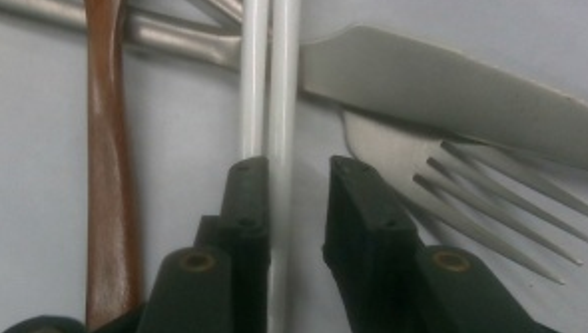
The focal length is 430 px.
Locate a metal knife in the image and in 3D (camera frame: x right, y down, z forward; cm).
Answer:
[473, 96], at (4.4, -1.7, 11.0)

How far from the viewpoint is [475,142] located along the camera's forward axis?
114 millimetres

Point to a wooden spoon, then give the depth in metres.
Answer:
(106, 122), 0.111 metres

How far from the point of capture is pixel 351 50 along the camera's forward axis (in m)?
0.113

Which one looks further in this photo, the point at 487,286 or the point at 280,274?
the point at 280,274

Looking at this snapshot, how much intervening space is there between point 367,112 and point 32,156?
9.8 centimetres

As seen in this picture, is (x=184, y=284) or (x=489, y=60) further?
(x=489, y=60)

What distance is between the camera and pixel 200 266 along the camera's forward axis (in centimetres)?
6.8

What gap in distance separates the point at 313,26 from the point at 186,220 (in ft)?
0.215

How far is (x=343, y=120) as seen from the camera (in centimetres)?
12.0

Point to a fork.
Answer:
(391,150)

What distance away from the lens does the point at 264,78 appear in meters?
0.116

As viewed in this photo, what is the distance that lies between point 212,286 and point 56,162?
3.37 inches

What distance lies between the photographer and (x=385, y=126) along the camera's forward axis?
0.117 meters

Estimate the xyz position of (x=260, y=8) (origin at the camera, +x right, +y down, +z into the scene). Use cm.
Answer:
(-0.9, -4.2, 11.4)

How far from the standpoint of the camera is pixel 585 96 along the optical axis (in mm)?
121

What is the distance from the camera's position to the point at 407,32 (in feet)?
0.401

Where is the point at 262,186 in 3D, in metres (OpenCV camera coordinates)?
(-0.006, 0.004, 0.085)

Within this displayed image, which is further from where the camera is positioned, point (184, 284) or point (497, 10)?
point (497, 10)
